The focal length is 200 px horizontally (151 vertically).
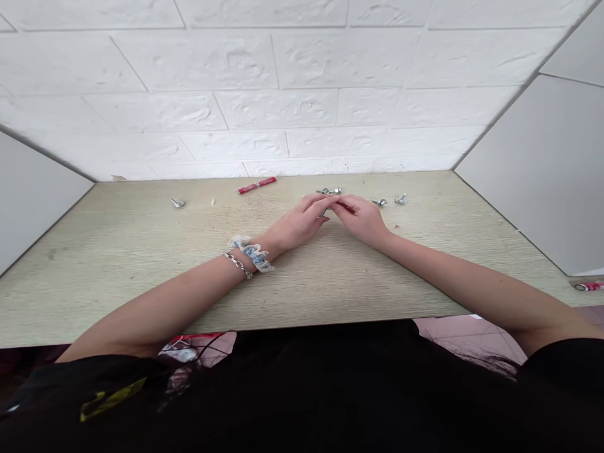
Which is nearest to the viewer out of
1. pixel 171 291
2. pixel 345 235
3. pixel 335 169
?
pixel 171 291

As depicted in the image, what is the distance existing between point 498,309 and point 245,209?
1.394 ft

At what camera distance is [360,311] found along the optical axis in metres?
0.26

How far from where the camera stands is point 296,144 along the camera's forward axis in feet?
1.36

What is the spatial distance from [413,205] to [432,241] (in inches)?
4.38

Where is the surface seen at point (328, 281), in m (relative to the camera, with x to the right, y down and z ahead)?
(0.041, 0.108, 0.292)

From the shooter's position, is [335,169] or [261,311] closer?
[261,311]

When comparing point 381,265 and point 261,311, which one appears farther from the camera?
point 381,265

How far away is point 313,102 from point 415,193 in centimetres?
30.6

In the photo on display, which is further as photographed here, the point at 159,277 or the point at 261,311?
the point at 159,277

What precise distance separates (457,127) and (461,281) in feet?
1.31

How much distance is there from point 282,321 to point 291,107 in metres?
0.44

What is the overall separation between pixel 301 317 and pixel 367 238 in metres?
0.17

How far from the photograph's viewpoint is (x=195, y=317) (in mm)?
252

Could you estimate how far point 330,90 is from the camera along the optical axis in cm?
32.3

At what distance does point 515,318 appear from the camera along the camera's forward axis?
0.20m

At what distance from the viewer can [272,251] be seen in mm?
296

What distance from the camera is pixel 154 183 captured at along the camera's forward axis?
1.650ft

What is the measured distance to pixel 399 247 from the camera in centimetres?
27.3

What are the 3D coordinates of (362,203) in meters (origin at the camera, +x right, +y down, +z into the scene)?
(0.091, -0.044, 0.290)

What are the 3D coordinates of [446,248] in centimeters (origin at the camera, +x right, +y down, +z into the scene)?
(24.8, 5.1, 32.3)

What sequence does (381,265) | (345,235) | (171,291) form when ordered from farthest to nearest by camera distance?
(345,235)
(381,265)
(171,291)

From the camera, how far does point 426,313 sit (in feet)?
0.82
